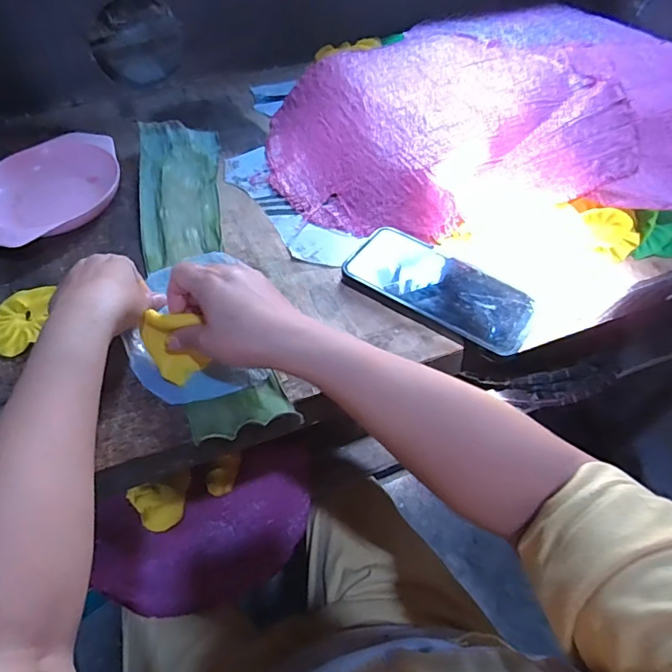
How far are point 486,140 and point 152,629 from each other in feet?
2.094

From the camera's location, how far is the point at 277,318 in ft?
1.072

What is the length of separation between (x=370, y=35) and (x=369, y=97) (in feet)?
0.691

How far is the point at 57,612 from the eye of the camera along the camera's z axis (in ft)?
0.795

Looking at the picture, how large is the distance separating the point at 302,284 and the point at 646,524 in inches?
12.12

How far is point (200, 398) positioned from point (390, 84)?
1.477 ft

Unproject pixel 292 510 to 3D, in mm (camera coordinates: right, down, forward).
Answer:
(-57, 212, 608)

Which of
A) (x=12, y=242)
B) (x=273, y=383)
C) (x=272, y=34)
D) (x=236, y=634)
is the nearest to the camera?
(x=273, y=383)

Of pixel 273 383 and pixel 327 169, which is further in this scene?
pixel 327 169

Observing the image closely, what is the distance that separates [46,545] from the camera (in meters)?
0.237

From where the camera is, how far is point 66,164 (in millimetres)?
520

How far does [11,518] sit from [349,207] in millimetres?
397

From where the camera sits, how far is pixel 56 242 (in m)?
0.475

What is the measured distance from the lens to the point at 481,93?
57.8 centimetres

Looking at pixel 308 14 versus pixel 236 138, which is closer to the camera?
pixel 236 138

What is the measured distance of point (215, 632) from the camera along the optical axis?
541mm

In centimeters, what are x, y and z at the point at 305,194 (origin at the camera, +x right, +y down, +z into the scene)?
(-3.6, -15.8, 53.2)

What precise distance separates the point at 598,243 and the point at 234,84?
519 millimetres

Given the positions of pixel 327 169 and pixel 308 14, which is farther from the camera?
pixel 308 14

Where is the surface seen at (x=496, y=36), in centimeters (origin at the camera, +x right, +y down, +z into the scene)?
(21.7, -41.6, 67.5)

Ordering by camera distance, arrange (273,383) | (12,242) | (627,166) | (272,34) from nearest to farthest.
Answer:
(273,383)
(12,242)
(627,166)
(272,34)

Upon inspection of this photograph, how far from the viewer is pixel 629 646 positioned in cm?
23.6

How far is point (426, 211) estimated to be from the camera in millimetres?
479
